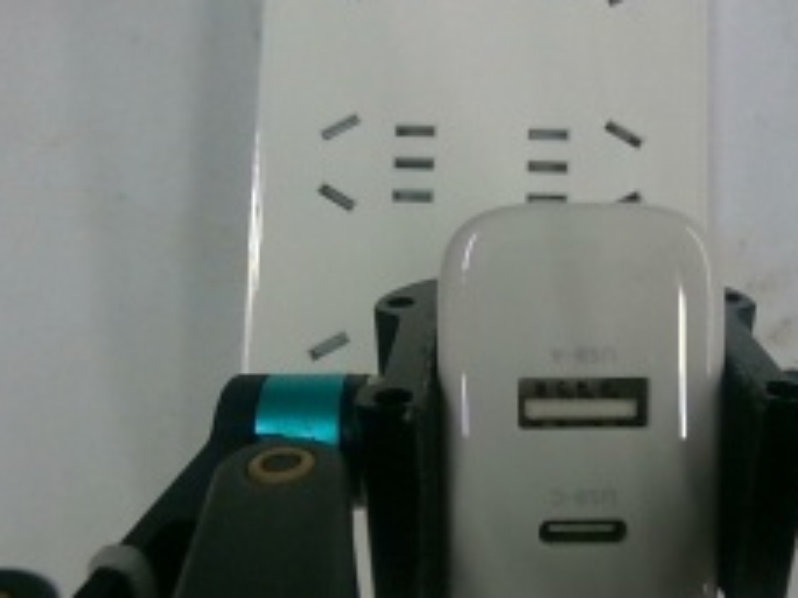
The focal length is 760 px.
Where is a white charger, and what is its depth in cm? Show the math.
Location: (582, 292)
Endpoints: (449, 442), (715, 442)
Size in pixels = 715 - 449 = 266 px
True size ~ 3.3 cm
Depth = focal length * true size / size in pixels = 760 * 3.3 / 266 = 9.4 cm
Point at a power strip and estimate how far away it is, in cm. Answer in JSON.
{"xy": [477, 89], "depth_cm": 14.5}
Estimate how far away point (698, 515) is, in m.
0.093
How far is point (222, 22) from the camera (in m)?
0.177
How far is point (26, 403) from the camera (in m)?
0.169
